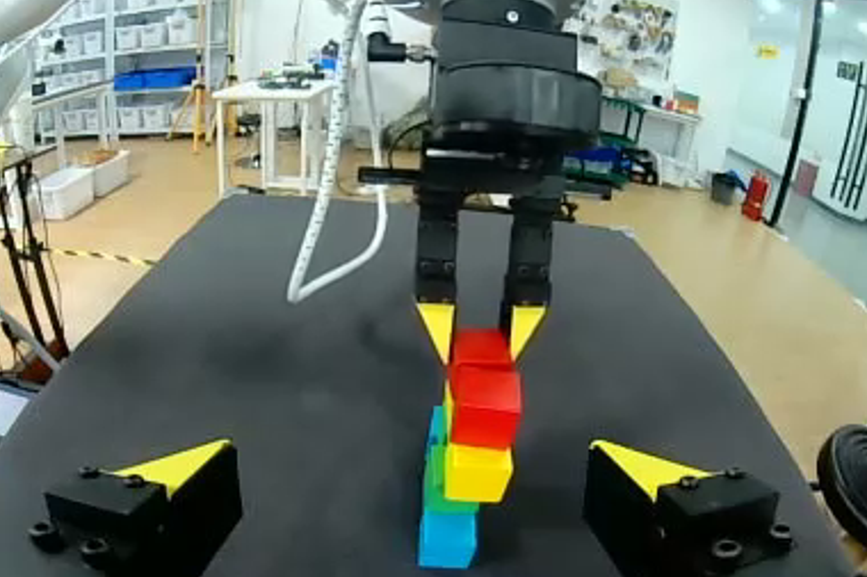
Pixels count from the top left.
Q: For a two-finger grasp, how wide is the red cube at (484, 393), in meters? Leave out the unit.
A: 0.031
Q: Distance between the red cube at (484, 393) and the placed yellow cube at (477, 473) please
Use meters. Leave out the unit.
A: 0.041
